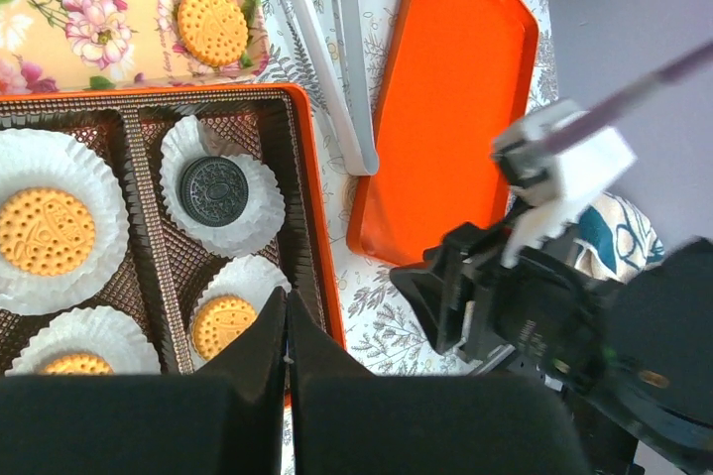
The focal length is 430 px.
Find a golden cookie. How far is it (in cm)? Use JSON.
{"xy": [46, 232], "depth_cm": 22.9}
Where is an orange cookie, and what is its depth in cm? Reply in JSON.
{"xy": [226, 316], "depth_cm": 29.0}
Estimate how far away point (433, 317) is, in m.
0.292
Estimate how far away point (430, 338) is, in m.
0.298
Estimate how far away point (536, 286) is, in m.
0.230
